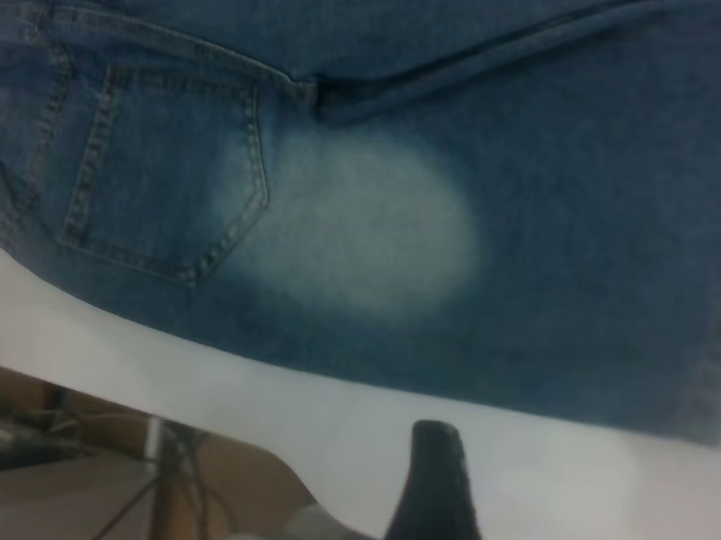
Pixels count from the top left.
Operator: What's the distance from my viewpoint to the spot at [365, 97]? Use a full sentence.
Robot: The distance between the lens and the spot at [365, 97] is 36.9 centimetres.
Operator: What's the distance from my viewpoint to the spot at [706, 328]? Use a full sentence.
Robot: The distance between the lens and the spot at [706, 328] is 30.5 centimetres.
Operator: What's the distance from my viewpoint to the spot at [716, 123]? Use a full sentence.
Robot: The distance between the lens and the spot at [716, 123] is 31.3 centimetres.
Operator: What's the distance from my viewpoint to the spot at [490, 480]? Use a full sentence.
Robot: The distance between the lens and the spot at [490, 480] is 33.3 centimetres.
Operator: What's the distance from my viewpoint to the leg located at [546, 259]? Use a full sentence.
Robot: The distance between the lens and the leg located at [546, 259] is 33.3 centimetres.
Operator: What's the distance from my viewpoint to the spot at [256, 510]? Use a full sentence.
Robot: The distance between the lens and the spot at [256, 510] is 126.9 centimetres.
